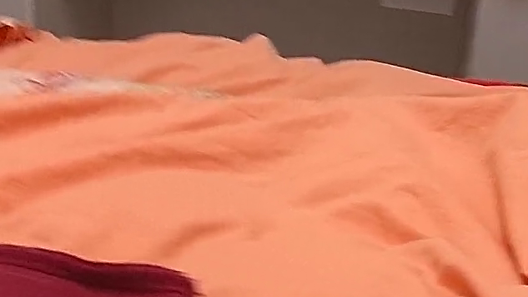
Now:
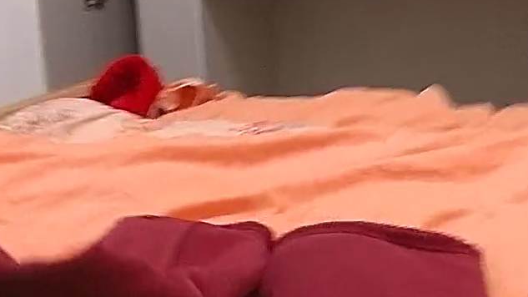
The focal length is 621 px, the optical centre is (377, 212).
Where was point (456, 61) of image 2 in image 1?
[299, 5]
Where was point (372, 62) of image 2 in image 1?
[211, 2]
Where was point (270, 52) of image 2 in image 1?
out of view
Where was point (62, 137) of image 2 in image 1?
out of view
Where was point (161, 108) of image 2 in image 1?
out of view
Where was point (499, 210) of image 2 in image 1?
[272, 222]
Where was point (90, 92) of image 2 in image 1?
out of view
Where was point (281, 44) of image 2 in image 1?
out of view
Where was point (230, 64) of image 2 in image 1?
out of view
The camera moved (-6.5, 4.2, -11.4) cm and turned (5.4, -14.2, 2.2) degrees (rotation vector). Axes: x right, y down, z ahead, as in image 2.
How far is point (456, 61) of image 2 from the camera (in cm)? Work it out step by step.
In image 1: (299, 5)
Lens distortion: too large to triangulate
Depth ≈ 228.9 cm
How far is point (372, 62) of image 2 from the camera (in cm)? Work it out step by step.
In image 1: (211, 2)
Lens distortion: too large to triangulate
Depth ≈ 238.1 cm
